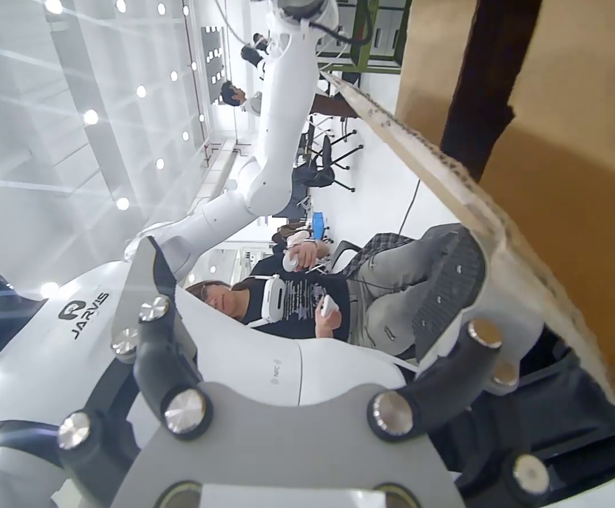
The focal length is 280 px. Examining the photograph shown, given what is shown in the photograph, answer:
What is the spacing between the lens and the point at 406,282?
0.952 metres

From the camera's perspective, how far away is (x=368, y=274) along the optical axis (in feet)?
3.435

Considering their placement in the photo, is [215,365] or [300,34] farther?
[215,365]

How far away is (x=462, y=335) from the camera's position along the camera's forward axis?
0.229ft

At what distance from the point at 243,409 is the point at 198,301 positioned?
470 millimetres

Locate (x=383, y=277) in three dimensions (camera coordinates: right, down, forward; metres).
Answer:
(0.263, 0.086, 1.001)

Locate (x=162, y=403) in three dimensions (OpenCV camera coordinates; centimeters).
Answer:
(-3.6, 3.7, 6.8)

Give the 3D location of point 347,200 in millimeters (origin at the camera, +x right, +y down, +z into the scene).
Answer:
(495, -682, 3582)

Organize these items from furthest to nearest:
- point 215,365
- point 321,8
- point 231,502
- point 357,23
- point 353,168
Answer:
point 353,168 → point 357,23 → point 215,365 → point 321,8 → point 231,502

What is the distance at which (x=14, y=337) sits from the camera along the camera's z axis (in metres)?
0.351

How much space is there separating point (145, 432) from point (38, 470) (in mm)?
123

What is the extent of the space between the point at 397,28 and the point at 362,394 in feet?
7.140

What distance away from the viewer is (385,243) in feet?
3.628

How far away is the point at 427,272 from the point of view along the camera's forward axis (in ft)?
3.019

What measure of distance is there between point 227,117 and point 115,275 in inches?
276.30

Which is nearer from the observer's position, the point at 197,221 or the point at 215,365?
the point at 215,365

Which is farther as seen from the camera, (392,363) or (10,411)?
(392,363)

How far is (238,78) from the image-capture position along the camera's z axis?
5719 millimetres

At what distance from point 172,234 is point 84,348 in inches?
11.28

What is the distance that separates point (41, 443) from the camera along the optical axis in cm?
30.1

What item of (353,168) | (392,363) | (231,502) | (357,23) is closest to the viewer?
(231,502)

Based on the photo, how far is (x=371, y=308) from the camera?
39.11 inches
